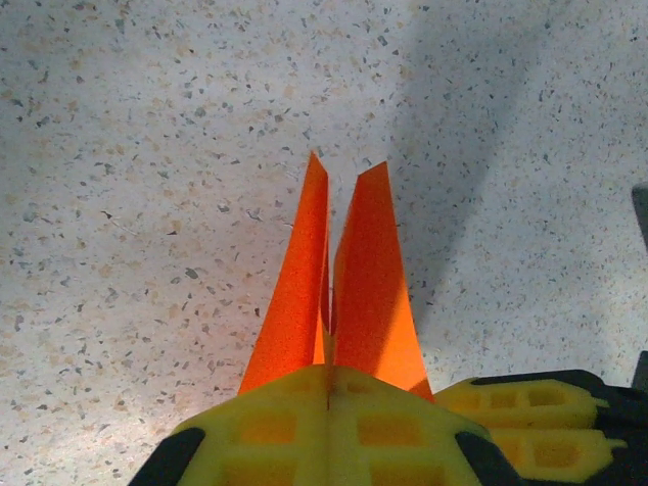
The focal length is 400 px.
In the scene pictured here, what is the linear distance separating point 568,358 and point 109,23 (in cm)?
27.9

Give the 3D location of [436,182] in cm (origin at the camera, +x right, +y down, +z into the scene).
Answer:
(5.3, -2.8, 18.6)

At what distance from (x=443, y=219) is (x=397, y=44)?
8.1 cm

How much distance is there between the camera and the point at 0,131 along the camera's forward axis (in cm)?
11.9

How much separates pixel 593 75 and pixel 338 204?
0.176 meters

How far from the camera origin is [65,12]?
0.405 feet

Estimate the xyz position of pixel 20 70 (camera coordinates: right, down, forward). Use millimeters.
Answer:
(-93, -53, 120)

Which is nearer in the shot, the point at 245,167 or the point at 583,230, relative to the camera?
the point at 245,167

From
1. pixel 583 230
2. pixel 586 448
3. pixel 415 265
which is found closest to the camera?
pixel 586 448

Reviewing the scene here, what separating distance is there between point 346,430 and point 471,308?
15.5 cm

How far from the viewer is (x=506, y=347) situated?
213 millimetres

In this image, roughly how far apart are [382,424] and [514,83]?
193 millimetres

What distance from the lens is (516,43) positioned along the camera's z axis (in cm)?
19.9

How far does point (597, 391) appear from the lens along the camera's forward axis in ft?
0.388

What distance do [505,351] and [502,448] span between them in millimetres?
121

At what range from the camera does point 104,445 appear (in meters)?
0.138

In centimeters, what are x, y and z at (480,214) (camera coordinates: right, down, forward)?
(7.8, -1.4, 19.8)

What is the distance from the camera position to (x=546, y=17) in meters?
0.205

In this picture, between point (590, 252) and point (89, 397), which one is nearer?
point (89, 397)

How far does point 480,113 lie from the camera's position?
19.3 cm

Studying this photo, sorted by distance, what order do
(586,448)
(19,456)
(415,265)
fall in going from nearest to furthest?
(586,448), (19,456), (415,265)

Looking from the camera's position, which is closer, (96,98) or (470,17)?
(96,98)

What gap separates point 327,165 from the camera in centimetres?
16.3
